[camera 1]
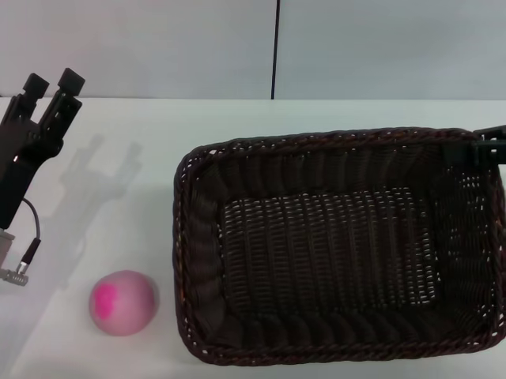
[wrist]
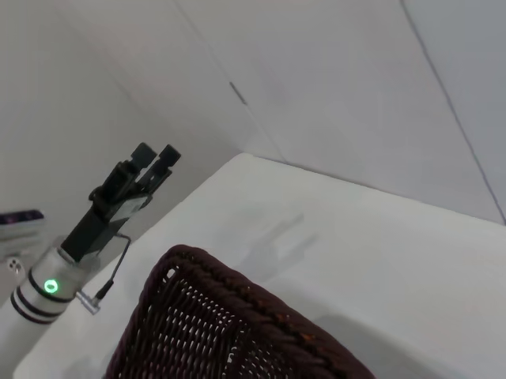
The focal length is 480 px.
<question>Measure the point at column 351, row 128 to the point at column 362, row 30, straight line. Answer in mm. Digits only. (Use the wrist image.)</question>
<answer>149</answer>
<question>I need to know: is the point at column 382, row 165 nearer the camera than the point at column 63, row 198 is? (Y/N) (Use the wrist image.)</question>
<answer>Y</answer>
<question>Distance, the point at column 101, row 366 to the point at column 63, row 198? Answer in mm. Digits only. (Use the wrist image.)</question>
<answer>504</answer>
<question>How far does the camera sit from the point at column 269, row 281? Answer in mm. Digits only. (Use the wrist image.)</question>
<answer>567</answer>
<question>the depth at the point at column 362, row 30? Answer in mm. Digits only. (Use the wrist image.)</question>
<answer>380</answer>
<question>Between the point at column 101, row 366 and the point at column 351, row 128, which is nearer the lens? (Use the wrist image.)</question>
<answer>point at column 351, row 128</answer>
